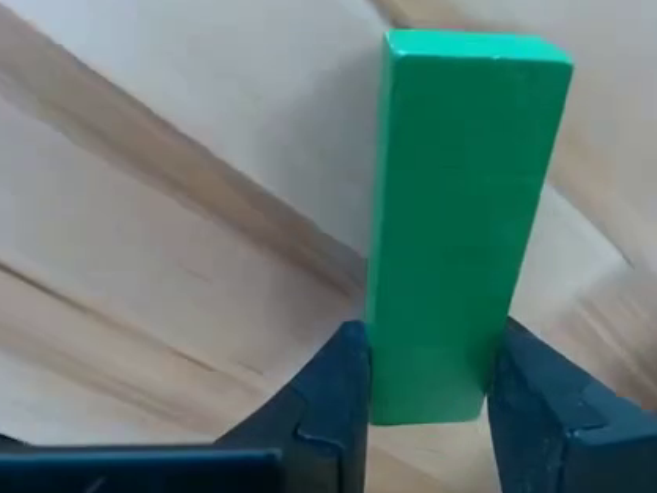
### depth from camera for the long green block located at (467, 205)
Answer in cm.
8

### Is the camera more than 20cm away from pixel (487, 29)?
no

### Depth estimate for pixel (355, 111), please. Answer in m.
0.09

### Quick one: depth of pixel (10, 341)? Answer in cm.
12

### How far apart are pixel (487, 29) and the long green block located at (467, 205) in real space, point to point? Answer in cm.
3

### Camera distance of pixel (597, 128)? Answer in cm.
9

